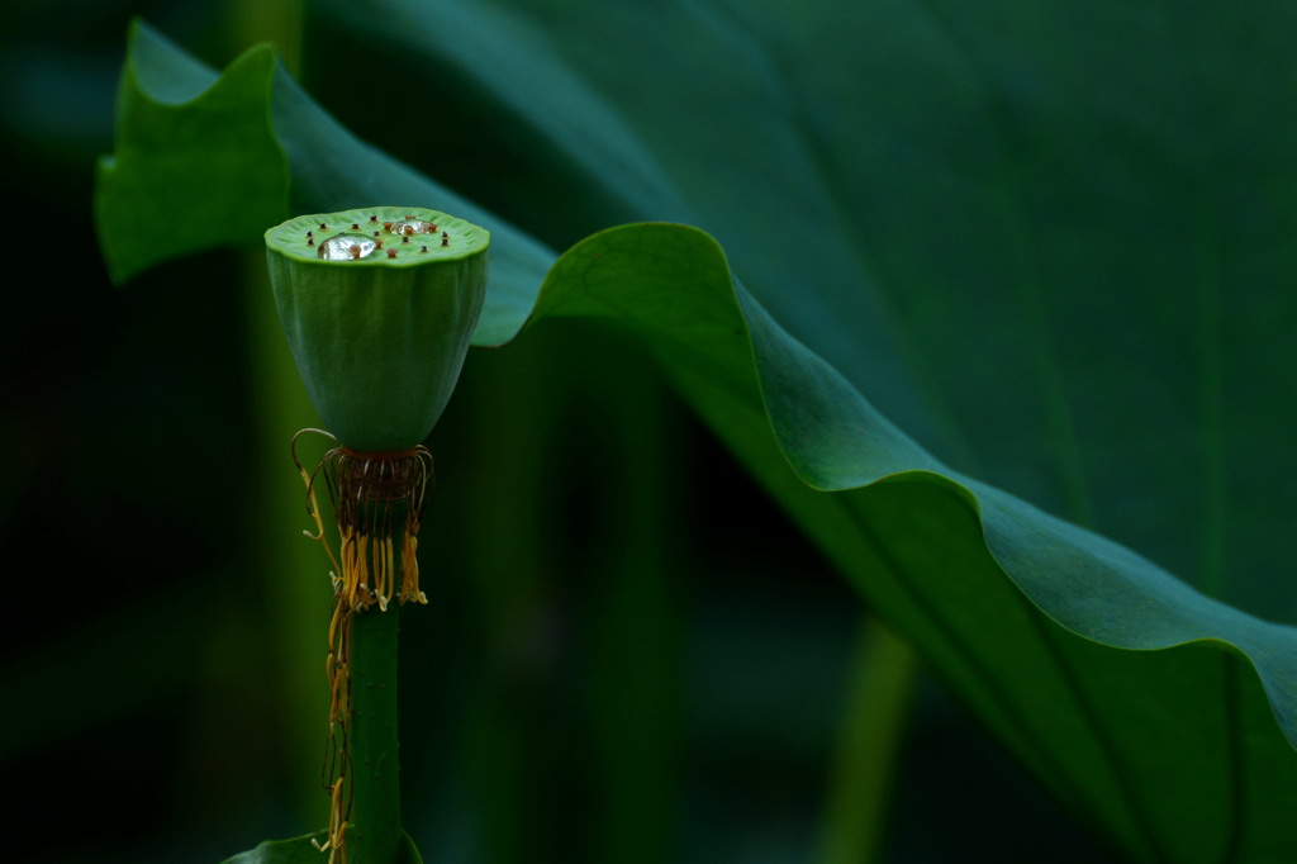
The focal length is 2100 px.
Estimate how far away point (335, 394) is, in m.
0.598
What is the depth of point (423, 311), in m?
0.589
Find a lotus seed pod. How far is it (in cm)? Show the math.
Position in the image: (378, 316)
Opposite edges: (373, 209), (385, 450)
Span in pixels = √((385 − 373)² + (450 − 209)²) = 241 px
Real span ≈ 6.8 cm
Distance = focal length × real span ÷ span in pixels = 2100 × 6.8 ÷ 241 = 59.3 cm
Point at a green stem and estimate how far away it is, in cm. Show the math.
Position in the image: (374, 741)
Opposite edges: (374, 608), (374, 863)
Span in pixels = 863 − 608 = 255 px
Real span ≈ 7.5 cm
Distance = focal length × real span ÷ span in pixels = 2100 × 7.5 ÷ 255 = 61.8 cm
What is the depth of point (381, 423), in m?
0.602
